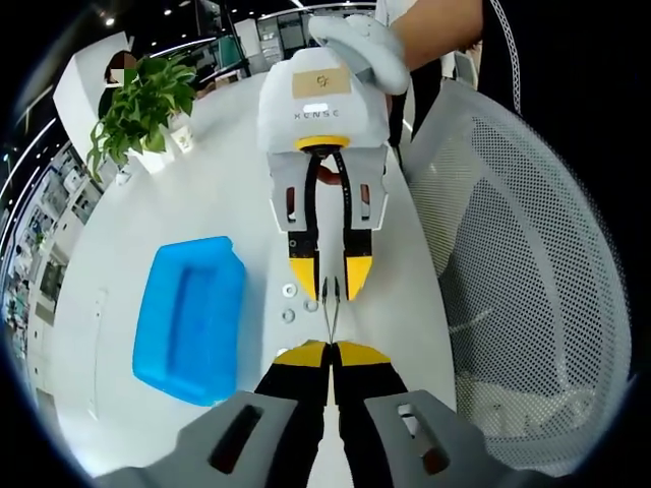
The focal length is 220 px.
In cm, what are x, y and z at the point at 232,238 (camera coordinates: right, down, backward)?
(-13.2, -0.9, -27.1)

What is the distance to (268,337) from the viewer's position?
19.4 centimetres

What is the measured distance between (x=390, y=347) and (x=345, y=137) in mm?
175

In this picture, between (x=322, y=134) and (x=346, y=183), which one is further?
(x=346, y=183)

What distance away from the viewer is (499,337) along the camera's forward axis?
14.0 centimetres

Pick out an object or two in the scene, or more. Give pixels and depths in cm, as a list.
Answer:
- tan square label (323, 84): 7.4 cm

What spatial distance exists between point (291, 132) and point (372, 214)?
3.59 inches

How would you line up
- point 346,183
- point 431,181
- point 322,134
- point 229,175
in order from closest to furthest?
point 322,134
point 346,183
point 431,181
point 229,175

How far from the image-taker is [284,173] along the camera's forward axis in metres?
0.149

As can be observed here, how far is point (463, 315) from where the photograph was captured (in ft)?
0.629

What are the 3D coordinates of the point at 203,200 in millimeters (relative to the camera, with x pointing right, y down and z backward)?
(-223, -78, -329)

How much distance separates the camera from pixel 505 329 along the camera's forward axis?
137 mm

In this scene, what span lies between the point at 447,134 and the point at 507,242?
0.547ft

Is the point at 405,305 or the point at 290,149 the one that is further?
the point at 405,305

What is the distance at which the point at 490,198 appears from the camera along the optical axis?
18.9cm

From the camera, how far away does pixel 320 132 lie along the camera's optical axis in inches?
3.35

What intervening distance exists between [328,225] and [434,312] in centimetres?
15.9

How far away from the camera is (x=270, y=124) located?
0.083 meters
